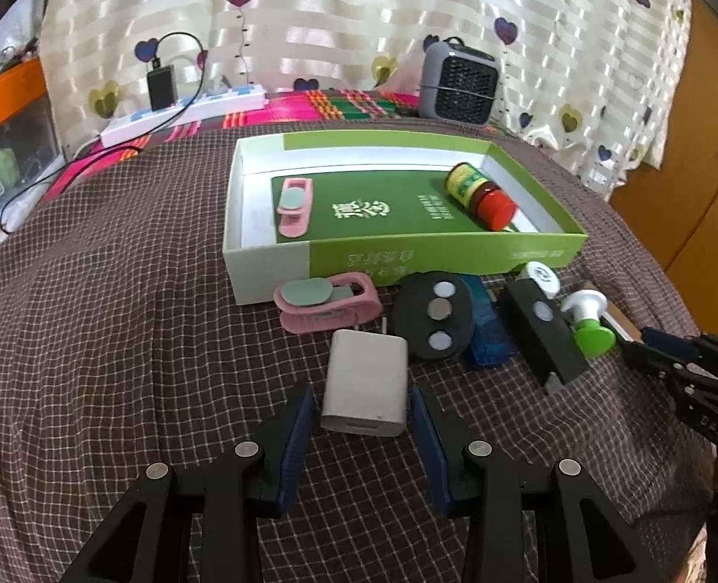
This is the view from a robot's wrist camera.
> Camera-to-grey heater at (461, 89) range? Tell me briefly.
338 mm, roughly.
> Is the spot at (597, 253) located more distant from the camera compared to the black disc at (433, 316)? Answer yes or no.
yes
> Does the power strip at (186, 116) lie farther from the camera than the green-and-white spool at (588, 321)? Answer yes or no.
yes
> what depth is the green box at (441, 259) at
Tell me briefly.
Roughly 159 mm.
